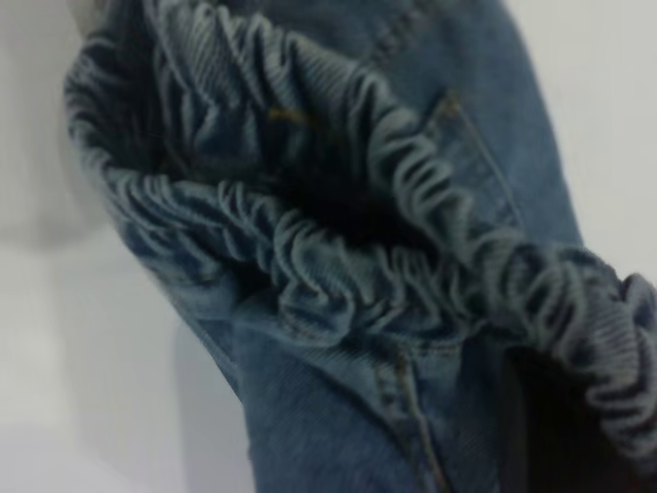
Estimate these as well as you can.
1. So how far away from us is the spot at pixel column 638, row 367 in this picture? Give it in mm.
The camera is 108 millimetres from the spot at pixel column 638, row 367.
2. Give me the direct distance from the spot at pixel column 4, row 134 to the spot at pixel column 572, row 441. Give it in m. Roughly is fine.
0.14 metres
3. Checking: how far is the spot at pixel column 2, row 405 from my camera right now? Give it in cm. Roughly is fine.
Somewhere near 18 centimetres.
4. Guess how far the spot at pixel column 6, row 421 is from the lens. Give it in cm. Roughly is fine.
Somewhere near 18 centimetres.
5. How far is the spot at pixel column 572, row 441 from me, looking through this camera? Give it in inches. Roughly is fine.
It's about 4 inches away.
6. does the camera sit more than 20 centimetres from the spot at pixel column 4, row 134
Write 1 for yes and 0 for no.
0
